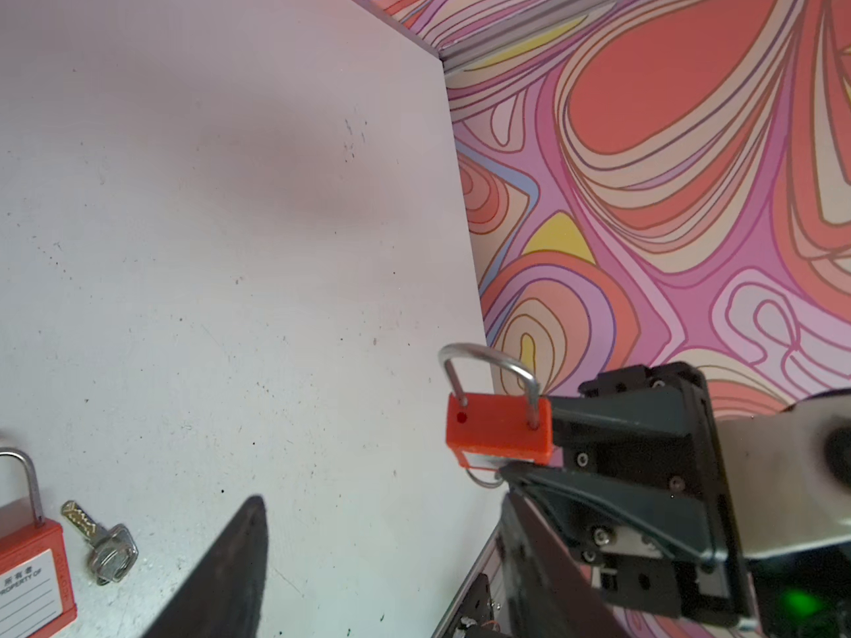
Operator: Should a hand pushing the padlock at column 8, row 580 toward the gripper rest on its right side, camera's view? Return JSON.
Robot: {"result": "no"}
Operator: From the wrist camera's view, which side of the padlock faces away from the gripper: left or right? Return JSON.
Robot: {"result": "left"}
